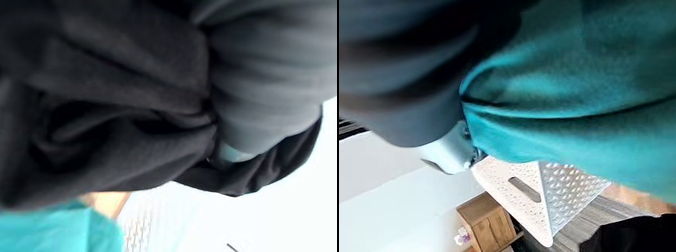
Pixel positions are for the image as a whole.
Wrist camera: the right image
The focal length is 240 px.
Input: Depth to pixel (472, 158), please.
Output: around 154 mm
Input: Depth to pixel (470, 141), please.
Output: around 142 mm
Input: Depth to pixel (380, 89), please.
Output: around 78 mm
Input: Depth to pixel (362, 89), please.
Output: around 76 mm
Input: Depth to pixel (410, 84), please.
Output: around 96 mm
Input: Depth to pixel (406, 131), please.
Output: around 94 mm
